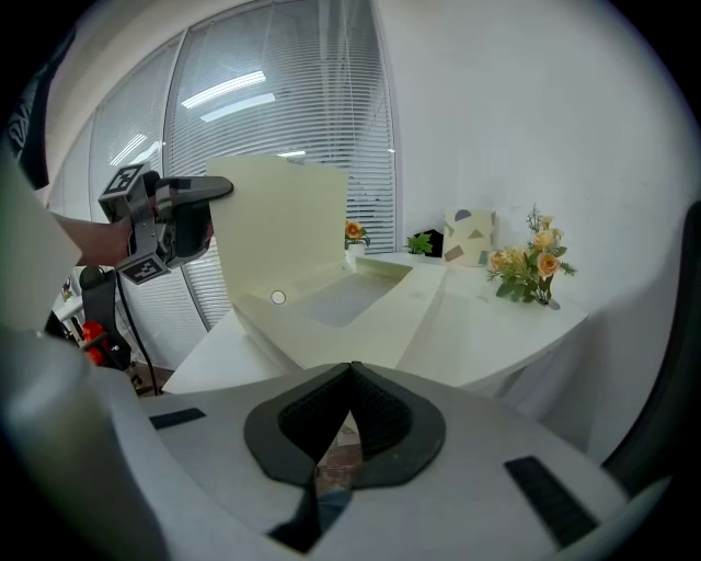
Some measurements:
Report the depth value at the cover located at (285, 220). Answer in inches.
10.4 in
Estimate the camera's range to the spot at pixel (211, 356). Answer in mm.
184 mm
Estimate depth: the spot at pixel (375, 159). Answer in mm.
591 mm
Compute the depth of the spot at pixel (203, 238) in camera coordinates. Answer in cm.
18.1 cm
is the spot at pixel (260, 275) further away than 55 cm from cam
no
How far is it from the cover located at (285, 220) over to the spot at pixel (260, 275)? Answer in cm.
10.3 cm
